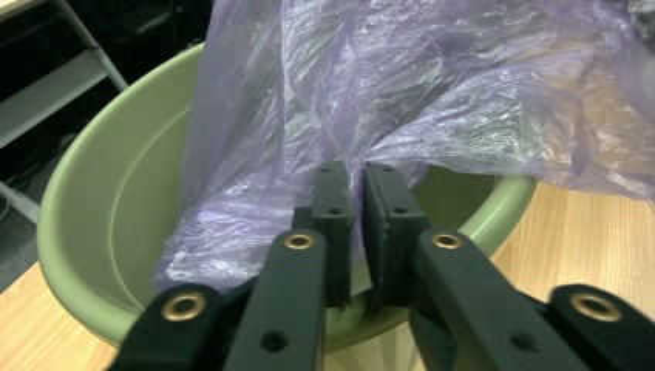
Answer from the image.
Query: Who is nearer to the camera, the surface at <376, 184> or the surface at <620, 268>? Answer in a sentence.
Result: The surface at <376, 184> is closest.
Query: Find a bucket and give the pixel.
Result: <116, 194>
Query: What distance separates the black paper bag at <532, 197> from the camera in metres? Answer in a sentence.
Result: The camera can't see the black paper bag from here.
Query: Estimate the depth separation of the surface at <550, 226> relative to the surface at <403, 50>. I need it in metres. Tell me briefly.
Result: Close to 0.153 m.
